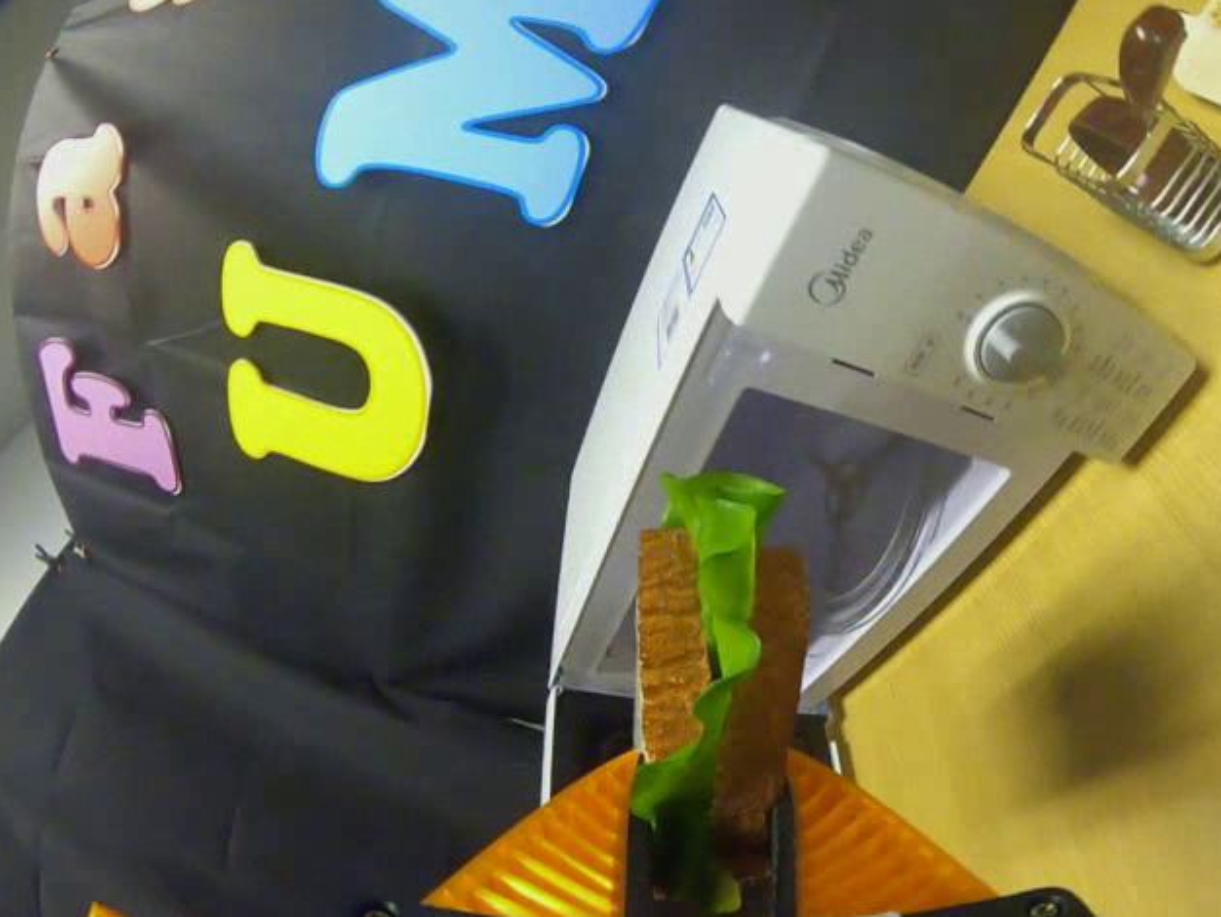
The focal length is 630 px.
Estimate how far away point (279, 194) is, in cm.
47.1
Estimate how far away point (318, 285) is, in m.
0.544
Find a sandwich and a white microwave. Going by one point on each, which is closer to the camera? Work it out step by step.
Sandwich: pixel (722, 584), depth: about 12.9 cm
White microwave: pixel (878, 356), depth: about 22.6 cm
Depths: 12.9 < 22.6
Closer to the camera: sandwich
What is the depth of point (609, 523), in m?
0.334
